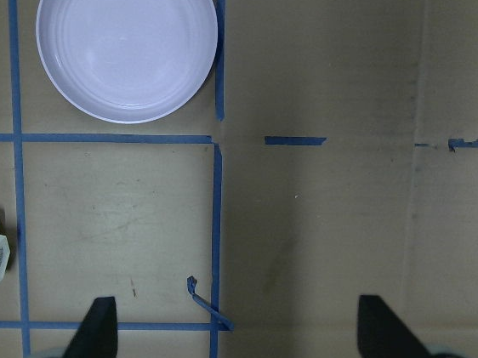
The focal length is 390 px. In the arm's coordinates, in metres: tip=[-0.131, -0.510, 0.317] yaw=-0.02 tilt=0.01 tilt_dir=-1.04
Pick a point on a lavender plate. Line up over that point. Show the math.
Lavender plate: at (126, 35)
Spot straight below the gripper: (217, 174)
Gap right in the picture ≈ -0.104 m
Gap up in the picture ≈ 0.165 m
Picture right, in the arm's axes = (cos(yaw), sin(yaw)) = (cos(-0.02), sin(-0.02)) = (1.000, -0.020)
Picture up, in the arm's axes = (-sin(yaw), cos(yaw)) = (0.020, 1.000)
Move = gap right * picture right + gap up * picture up = -0.104 * (1.000, -0.020) + 0.165 * (0.020, 1.000) = (-0.101, 0.167) m
Target = tip + move = (-0.131, -0.510) + (-0.101, 0.167) = (-0.232, -0.343) m
Distance to move = sqrt((-0.101)^2 + 0.167^2) = 0.195 m
Already lined up (within 0.02 m)? 0.195 >= 0.02, so no
